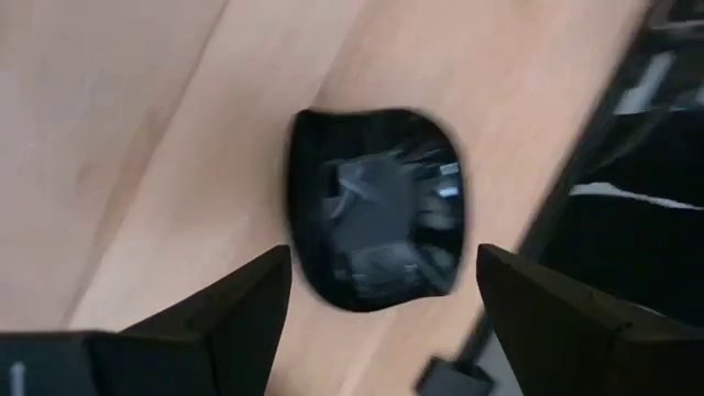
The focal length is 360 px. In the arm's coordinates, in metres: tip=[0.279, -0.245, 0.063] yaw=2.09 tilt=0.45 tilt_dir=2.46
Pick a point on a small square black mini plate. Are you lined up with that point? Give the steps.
Small square black mini plate: pixel (374, 204)
Going straight down, the gripper lands at: (341, 232)
Gap right in the image ≈ 0.015 m
Gap up in the image ≈ 0.010 m
Image right, in the arm's axes = (cos(yaw), sin(yaw)) = (cos(2.09), sin(2.09)) = (-0.496, 0.868)
Image up, in the arm's axes = (-sin(yaw), cos(yaw)) = (-0.868, -0.496)
Move = gap right × image right + gap up × image up = 0.015 × (-0.496, 0.868) + 0.010 × (-0.868, -0.496) = (-0.016, 0.008) m
New position = tip + move = (0.279, -0.245) + (-0.016, 0.008) = (0.263, -0.237) m
Length of the move = √((-0.016)² + 0.008²) = 0.018 m
Lined up (within 0.02 m)? 0.018 < 0.02, so yes
